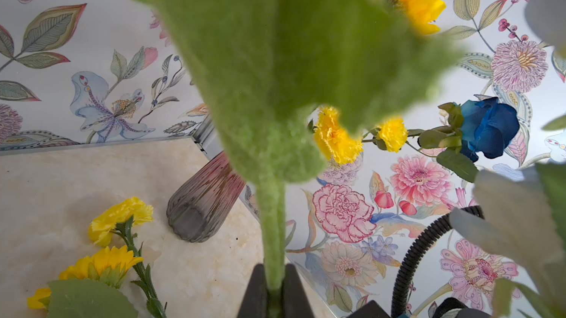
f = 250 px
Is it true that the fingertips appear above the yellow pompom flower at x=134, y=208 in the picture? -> No
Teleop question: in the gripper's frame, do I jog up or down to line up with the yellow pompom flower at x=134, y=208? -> Down
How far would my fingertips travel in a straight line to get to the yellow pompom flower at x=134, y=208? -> About 13.1 inches
